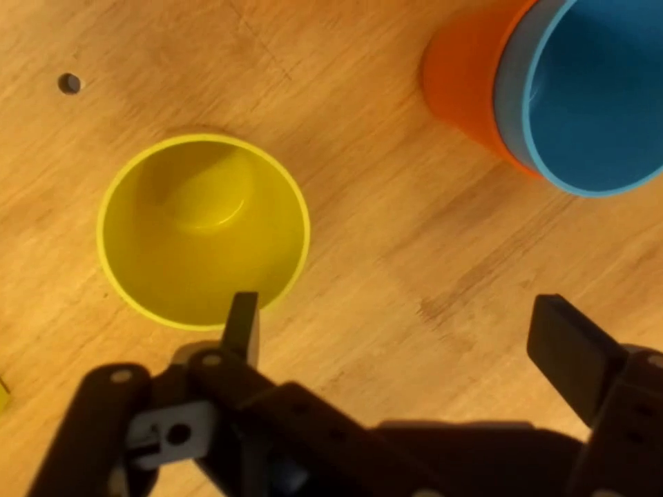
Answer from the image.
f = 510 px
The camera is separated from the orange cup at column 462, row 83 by 22 cm.
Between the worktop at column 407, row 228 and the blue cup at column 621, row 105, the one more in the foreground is the blue cup.
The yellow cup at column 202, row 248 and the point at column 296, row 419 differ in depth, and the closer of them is the point at column 296, row 419.
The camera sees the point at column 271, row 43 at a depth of 24 cm.
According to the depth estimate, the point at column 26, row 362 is 27 cm from the camera.
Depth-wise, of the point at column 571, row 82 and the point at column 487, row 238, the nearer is the point at column 571, row 82.
